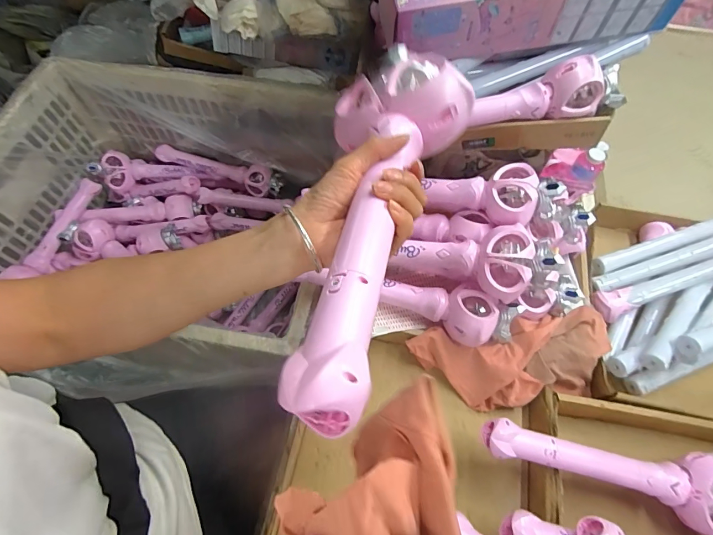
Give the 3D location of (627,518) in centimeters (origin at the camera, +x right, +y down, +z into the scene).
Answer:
(37.5, 34.7, 54.7)

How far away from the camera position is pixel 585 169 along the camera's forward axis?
0.791m

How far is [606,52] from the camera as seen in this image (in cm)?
63.2

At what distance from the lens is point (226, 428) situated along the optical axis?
66.1 centimetres

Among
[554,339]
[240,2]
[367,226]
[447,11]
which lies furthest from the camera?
[240,2]

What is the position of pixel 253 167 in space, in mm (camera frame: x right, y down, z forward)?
(-280, -271, 1073)

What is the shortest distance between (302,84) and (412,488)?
92.8 cm

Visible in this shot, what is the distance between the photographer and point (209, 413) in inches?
26.75

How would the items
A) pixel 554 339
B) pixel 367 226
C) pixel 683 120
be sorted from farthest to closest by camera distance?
pixel 683 120, pixel 554 339, pixel 367 226

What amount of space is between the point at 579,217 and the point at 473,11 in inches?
13.70

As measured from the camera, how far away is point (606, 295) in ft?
2.148

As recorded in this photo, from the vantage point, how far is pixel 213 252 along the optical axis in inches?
11.99

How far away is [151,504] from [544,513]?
45.8cm

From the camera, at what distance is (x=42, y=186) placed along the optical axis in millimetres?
983

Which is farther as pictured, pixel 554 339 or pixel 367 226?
pixel 554 339

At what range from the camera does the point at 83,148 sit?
107.5 cm

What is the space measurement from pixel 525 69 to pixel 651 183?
1.504ft

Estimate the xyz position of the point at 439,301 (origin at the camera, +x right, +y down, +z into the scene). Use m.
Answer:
(0.124, 0.051, 0.593)

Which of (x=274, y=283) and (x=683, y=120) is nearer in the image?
(x=274, y=283)

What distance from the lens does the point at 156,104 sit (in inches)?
38.91

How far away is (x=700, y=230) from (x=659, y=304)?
0.161 metres

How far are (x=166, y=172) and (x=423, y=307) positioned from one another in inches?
35.58

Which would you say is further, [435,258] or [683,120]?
[683,120]
